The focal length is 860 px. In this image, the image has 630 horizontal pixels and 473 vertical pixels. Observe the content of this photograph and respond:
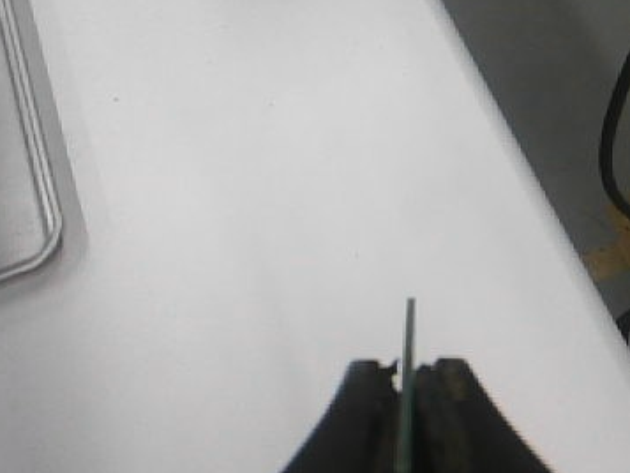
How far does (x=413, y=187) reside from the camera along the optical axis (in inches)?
13.56

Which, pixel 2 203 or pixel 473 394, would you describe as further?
pixel 2 203

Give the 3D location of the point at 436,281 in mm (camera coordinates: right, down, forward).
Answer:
(46, 17, 327)

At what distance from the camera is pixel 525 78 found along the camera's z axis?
1168mm

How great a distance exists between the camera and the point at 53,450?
0.332m

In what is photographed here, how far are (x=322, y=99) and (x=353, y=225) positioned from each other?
6.1 centimetres

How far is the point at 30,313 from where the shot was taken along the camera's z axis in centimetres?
35.6

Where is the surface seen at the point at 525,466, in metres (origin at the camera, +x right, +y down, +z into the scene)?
(0.021, 0.023, 0.086)

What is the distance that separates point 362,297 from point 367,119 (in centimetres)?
7.9

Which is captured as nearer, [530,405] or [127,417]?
[530,405]

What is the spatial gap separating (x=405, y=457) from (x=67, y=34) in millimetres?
353

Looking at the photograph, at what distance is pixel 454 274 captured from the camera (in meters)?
0.326

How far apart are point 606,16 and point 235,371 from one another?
1022 mm

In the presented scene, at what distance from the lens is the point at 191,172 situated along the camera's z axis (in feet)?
1.207

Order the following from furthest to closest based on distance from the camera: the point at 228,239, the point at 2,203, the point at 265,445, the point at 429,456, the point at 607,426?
1. the point at 2,203
2. the point at 228,239
3. the point at 265,445
4. the point at 607,426
5. the point at 429,456

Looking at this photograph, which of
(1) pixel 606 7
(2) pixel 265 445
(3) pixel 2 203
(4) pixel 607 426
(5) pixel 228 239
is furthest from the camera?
(1) pixel 606 7

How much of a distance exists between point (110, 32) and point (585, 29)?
926 millimetres

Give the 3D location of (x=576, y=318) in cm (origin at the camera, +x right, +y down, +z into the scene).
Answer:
(9.5, 3.0, 31.0)

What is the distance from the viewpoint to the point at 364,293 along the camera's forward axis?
33.1cm

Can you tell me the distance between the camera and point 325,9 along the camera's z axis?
0.388 m

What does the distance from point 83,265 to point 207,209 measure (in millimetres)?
54

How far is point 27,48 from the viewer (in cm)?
41.0

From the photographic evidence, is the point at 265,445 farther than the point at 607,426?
Yes
